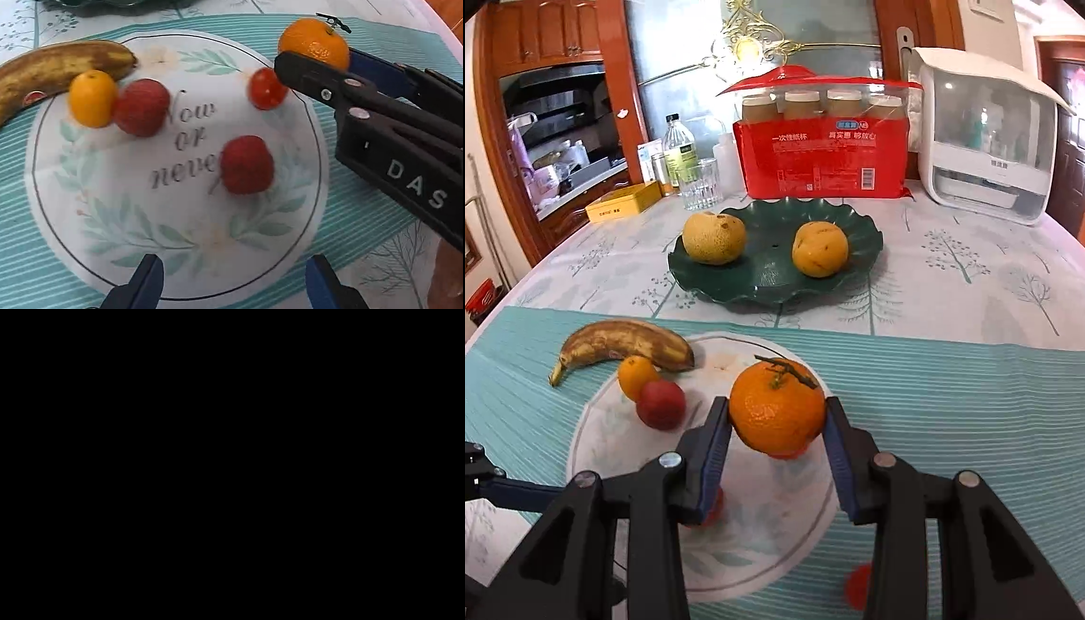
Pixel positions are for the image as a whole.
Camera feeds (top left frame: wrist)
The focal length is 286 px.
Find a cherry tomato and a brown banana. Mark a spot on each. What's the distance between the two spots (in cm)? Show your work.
Cherry tomato: at (268, 88), depth ≈ 17.7 cm
Brown banana: at (29, 82), depth ≈ 13.5 cm
Offset across the image ≈ 14.8 cm
Depth offset = 17.7 − 13.5 = 4.2 cm
Distance = √(offset across the image² + depth offset²) = √(14.8² + 4.2²) = 15.4 cm
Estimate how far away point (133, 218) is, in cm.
15.1
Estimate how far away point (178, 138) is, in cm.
17.3
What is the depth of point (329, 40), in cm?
12.4
